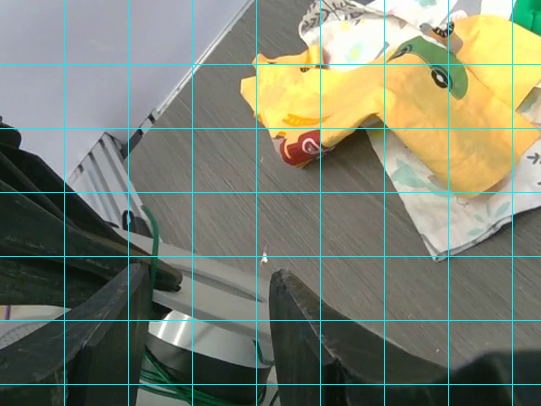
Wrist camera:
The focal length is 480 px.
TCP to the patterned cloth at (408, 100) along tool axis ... 22.1 centimeters
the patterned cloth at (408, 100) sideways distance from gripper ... Right: 15.0 centimeters
